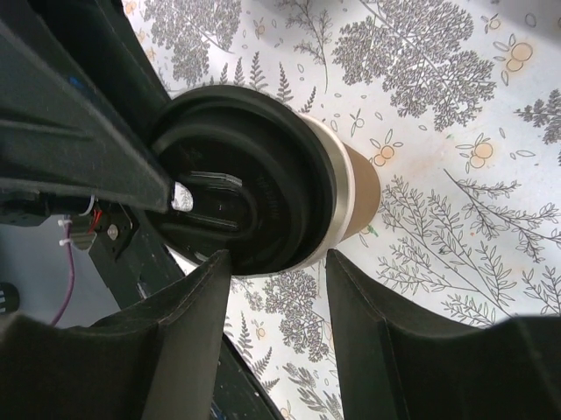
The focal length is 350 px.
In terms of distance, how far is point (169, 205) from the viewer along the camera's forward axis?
13.4 cm

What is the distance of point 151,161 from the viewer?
12.7 cm

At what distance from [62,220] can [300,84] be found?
1.415 feet

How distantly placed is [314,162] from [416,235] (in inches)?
5.56

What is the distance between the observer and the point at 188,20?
35.7cm

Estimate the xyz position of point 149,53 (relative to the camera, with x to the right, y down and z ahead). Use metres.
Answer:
(-0.151, -0.185, 0.393)

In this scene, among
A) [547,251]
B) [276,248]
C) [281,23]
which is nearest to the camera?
[276,248]

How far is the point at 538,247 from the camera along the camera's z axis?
20.2cm

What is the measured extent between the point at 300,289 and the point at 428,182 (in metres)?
0.13

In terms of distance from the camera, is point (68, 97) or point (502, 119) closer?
point (68, 97)

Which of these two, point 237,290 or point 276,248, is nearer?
point 276,248

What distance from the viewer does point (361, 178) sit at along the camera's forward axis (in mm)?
215

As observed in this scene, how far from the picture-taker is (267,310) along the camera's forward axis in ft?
1.03

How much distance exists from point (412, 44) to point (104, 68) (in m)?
0.20

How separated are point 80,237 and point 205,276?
0.47 metres

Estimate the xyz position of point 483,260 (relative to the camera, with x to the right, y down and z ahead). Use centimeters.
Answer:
(12.9, 3.0, 21.8)

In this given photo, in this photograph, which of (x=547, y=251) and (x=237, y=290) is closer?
(x=547, y=251)

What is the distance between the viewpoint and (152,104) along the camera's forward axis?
0.476 ft

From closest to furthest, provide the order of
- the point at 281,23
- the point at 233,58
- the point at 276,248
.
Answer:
1. the point at 276,248
2. the point at 281,23
3. the point at 233,58

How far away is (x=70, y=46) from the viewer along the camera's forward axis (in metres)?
0.14

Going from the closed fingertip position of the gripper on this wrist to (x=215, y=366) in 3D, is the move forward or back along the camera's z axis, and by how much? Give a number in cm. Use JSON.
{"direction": "back", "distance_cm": 3.5}

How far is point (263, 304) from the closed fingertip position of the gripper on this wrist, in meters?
0.18

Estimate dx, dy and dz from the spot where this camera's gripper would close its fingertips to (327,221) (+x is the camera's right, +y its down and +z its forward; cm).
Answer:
(2.1, -1.6, -0.6)

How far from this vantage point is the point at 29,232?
58.9 cm

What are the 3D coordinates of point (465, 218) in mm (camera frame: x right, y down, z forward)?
(120, 3, 223)

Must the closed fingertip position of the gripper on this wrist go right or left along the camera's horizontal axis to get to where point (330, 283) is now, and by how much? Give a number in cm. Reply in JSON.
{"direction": "right", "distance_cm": 2.1}

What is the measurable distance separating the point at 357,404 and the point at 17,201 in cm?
40.3
